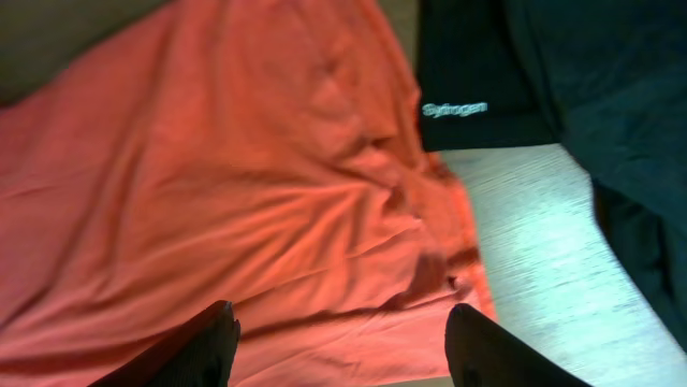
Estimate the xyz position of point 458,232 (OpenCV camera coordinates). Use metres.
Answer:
(0.111, 0.038, 0.327)

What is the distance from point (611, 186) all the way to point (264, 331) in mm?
359

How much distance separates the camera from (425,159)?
308 millimetres

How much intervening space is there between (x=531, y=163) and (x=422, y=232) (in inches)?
4.45

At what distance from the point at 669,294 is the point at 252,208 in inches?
15.65

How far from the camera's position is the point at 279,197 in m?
0.324

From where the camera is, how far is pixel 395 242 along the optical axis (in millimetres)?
334

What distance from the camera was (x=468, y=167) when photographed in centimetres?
30.8

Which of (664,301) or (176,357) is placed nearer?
(176,357)

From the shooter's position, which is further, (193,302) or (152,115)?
(193,302)

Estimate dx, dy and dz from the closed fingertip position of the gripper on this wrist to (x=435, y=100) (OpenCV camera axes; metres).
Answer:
(0.079, -0.111, 0.193)

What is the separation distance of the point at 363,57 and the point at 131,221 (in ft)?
0.892

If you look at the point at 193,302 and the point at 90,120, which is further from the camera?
the point at 193,302

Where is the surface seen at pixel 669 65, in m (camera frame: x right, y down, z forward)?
(0.238, -0.092, 0.250)

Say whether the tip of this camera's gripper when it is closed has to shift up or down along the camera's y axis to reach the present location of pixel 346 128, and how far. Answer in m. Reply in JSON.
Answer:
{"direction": "up", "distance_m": 0.091}

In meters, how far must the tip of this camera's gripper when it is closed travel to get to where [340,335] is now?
0.302

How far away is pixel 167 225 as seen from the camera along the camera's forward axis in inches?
13.43

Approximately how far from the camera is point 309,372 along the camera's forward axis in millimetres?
391

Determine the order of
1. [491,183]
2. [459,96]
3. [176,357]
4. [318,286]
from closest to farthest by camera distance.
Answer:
[176,357] → [459,96] → [491,183] → [318,286]

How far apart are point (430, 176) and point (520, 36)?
128 mm

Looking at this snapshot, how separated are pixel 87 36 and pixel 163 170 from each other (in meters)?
0.129

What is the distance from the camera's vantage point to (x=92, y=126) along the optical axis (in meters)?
0.320

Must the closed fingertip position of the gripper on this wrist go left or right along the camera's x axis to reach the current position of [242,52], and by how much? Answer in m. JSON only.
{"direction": "left", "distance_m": 0.082}

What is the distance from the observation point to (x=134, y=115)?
31.4 cm

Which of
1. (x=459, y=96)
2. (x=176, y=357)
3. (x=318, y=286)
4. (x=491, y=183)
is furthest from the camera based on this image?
(x=318, y=286)

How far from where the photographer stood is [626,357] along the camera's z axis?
0.357 metres

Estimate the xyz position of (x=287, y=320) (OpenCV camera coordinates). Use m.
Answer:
(-0.057, 0.137, 0.371)
